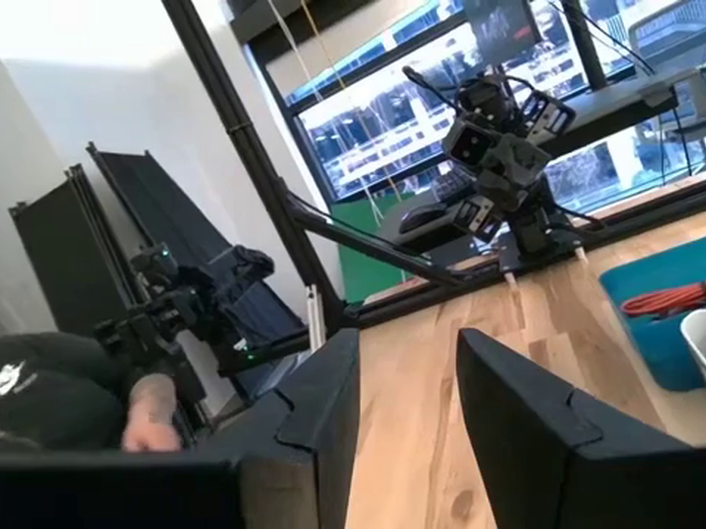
Query: From where this photo was taken, how far away is the spot at pixel column 274, row 351? Give it in m. Digits only.
Result: 0.909
Query: What depth would a depth sensor at the camera report for the spot at pixel column 422, row 379? Give it in m. Digits only.
Result: 0.564
Query: what depth is the spot at pixel column 241, row 209 at
Give it in m. Digits only.
Result: 3.527
